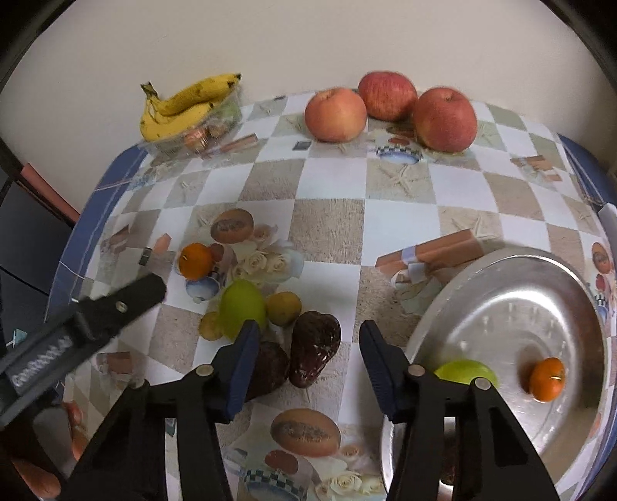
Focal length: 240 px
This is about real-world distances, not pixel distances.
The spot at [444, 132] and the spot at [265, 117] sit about 275 mm from each other.
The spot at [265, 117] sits 330 mm from the camera.
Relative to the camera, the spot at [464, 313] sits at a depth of 150 mm.
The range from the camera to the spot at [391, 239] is 189 mm.
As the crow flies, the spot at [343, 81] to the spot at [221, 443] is 503 mm.
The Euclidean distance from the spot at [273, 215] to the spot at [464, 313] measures 193 mm.
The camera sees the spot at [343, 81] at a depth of 305 mm.
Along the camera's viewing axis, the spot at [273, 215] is 229 mm out.
